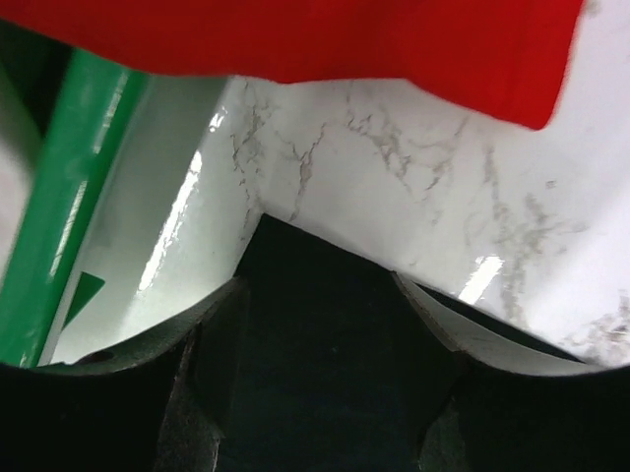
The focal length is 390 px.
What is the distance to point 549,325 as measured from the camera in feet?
0.58

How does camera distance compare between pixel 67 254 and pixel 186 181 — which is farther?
pixel 186 181

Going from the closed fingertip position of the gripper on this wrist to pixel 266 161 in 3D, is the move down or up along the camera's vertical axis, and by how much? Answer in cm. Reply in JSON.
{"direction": "up", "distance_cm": 4.6}

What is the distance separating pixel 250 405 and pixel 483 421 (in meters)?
0.14

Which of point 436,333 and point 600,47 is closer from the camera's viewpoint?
point 436,333

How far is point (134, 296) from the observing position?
5.98 inches

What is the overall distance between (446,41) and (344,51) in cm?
3.4

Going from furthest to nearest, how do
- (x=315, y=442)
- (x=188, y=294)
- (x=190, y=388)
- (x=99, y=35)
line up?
(x=315, y=442), (x=188, y=294), (x=190, y=388), (x=99, y=35)

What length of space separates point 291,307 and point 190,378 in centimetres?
7.8

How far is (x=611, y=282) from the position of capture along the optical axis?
0.17 metres

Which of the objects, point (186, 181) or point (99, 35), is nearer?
point (99, 35)

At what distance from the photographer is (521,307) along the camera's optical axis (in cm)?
17.1

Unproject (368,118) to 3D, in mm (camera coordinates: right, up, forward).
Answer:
(17, 42, 137)

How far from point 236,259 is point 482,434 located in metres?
0.11

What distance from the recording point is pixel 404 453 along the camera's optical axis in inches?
7.72

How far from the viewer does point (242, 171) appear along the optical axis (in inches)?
5.47

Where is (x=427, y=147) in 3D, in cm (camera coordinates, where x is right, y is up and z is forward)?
(4.0, 3.3, 14.2)

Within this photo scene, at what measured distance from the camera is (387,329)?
0.552 ft

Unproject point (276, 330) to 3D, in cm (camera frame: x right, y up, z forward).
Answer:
(-1.9, -3.9, 16.3)

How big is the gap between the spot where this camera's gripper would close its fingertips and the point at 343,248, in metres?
0.02

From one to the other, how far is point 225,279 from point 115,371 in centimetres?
9.2

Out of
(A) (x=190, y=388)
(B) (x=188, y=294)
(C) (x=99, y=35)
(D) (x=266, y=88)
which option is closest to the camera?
(C) (x=99, y=35)

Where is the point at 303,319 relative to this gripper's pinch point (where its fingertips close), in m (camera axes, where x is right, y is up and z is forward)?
(-0.005, -0.016, 0.013)

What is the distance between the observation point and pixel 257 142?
0.14 m

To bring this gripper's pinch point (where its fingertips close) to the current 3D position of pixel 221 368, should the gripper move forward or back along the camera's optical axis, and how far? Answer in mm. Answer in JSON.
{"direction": "back", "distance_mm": 40}

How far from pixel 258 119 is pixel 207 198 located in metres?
0.03

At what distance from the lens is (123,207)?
13.9 centimetres
